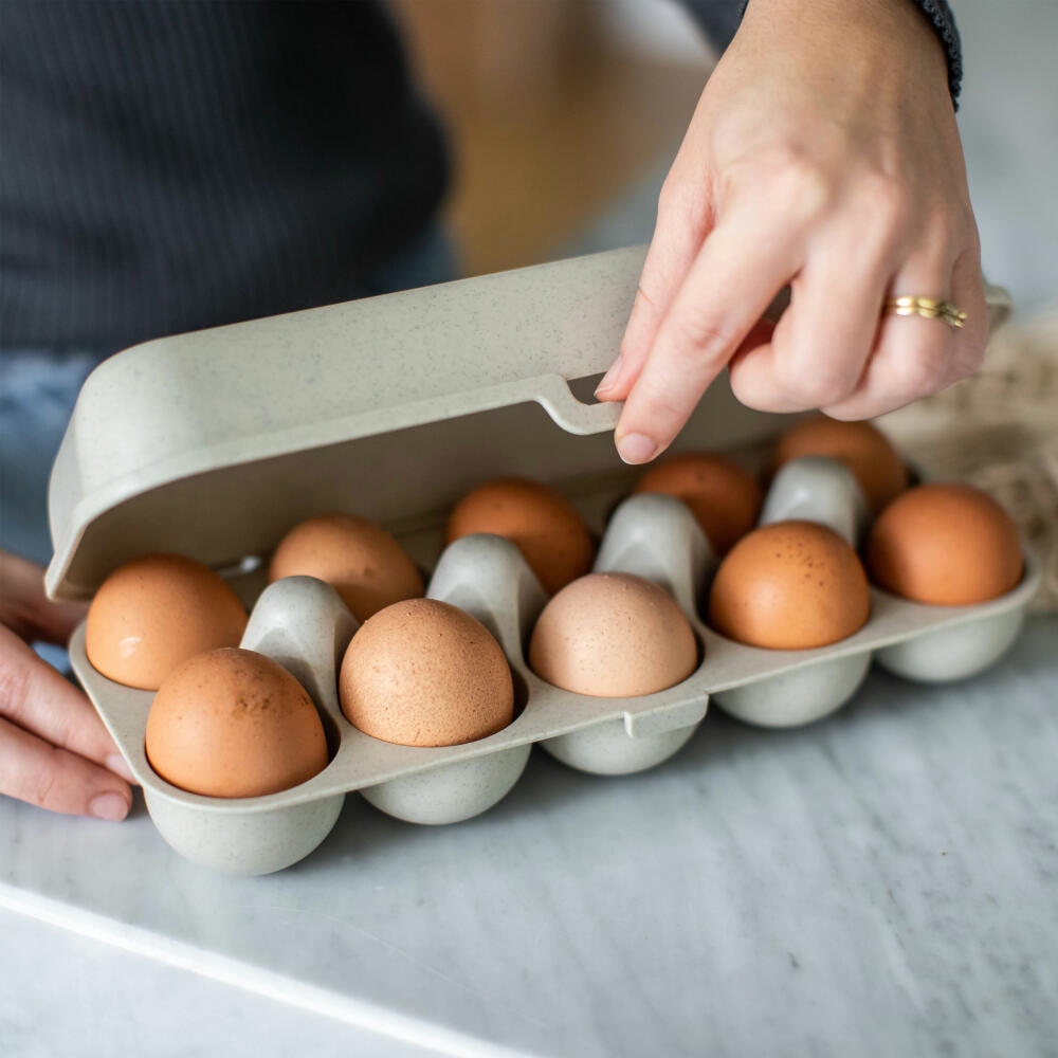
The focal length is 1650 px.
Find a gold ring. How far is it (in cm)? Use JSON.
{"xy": [925, 309], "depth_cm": 39.6}
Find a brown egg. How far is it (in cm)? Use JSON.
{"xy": [234, 726], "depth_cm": 39.8}
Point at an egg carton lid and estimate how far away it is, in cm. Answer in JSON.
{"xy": [349, 417], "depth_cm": 40.5}
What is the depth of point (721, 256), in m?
0.389
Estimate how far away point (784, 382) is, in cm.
40.5
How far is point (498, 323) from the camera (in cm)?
42.4
